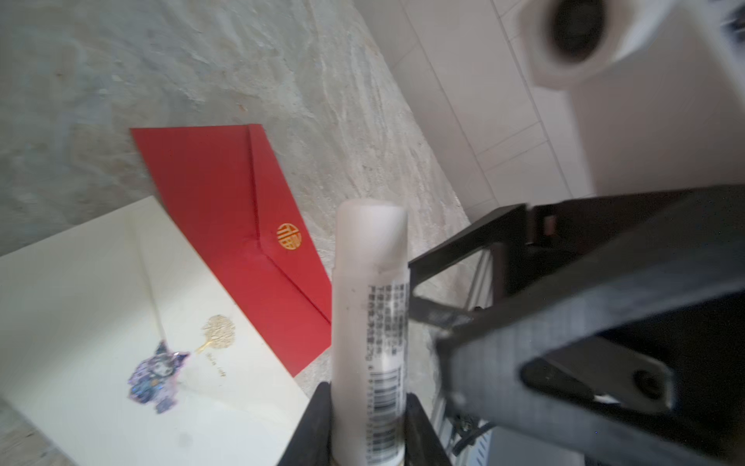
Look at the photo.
To move the red envelope near 215,172 to the centre of the picture, should it be slid right or left?
right

One statement says the red envelope near 215,172 is right of the image centre; another says it is left. Which should be rejected, the second or the first?
the first

In top-left-origin pixel coordinates, would checking whether the y of the red envelope near 215,172 exceeds the y of the cream envelope near 86,319 return true?
no

